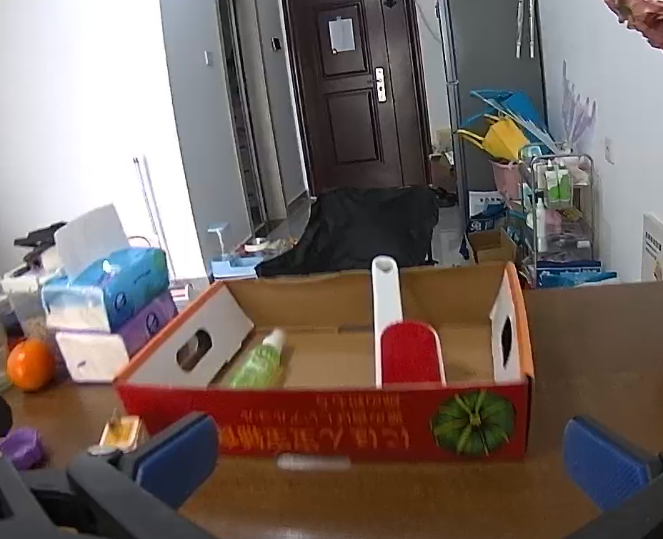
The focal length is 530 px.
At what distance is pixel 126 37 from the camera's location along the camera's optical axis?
8.513ft

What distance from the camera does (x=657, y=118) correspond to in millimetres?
1172

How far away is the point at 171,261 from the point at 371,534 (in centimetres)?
287.9

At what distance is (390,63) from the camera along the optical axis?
4.445m

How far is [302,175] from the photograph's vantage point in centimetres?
488.2

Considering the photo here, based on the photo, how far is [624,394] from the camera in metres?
0.391

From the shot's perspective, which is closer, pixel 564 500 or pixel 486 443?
pixel 564 500

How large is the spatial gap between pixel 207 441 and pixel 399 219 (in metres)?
1.668

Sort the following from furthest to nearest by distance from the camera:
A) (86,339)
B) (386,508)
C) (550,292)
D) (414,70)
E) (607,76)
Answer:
(414,70) → (607,76) → (550,292) → (86,339) → (386,508)

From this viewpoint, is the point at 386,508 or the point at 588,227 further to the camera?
the point at 588,227

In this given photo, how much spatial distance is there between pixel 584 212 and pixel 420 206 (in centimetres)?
68.0

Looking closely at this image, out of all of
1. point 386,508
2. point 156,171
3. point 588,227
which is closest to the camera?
point 386,508

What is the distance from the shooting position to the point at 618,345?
1.525ft

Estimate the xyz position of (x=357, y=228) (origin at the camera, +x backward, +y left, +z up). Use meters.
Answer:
(-1.853, -0.090, 0.143)

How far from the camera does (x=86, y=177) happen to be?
9.599 feet

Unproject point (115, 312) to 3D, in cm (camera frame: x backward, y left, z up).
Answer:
(-54.4, 23.6, -4.4)

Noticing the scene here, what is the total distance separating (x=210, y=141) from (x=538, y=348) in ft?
9.846

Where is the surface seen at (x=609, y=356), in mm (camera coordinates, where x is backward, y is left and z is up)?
(-451, -261, -81)

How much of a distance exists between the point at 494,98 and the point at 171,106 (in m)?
1.688

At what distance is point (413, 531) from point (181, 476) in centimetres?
24.8

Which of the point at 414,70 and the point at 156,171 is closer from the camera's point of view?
the point at 156,171

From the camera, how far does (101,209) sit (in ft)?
1.989

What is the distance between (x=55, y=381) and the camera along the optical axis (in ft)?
1.944
